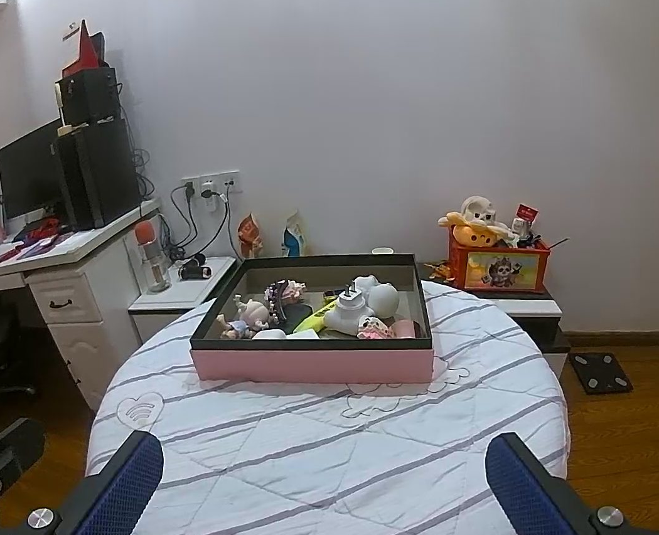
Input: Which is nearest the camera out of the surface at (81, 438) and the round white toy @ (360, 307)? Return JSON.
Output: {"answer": "round white toy @ (360, 307)"}
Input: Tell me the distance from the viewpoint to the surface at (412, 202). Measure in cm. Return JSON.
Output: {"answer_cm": 140}
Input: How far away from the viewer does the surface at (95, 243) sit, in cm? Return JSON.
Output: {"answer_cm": 109}
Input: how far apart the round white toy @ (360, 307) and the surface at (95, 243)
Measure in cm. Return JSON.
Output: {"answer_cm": 101}
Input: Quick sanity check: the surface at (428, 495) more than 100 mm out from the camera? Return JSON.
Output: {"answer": true}
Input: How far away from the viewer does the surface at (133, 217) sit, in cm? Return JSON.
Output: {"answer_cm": 132}
